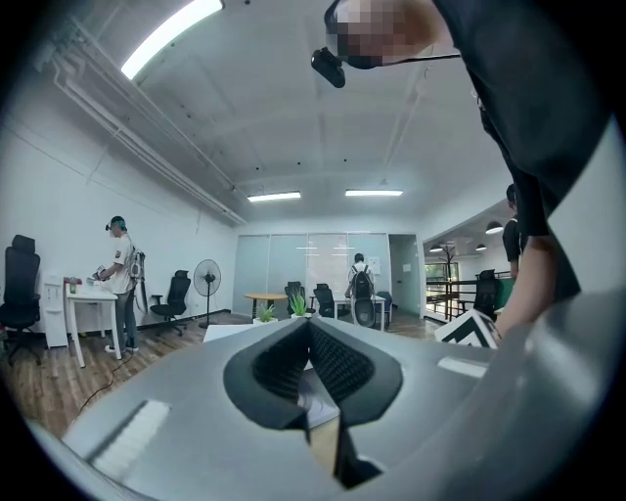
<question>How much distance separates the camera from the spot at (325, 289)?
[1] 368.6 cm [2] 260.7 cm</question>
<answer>1</answer>
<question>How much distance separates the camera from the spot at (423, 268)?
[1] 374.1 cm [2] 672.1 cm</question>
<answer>1</answer>
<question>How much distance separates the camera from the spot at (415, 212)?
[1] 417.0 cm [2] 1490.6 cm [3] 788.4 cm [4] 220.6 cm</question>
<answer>1</answer>
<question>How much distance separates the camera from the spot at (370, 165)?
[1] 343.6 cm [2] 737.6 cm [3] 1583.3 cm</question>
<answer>1</answer>
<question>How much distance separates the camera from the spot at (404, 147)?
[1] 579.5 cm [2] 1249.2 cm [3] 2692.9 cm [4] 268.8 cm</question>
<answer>4</answer>
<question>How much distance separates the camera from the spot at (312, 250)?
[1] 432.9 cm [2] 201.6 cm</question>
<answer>1</answer>
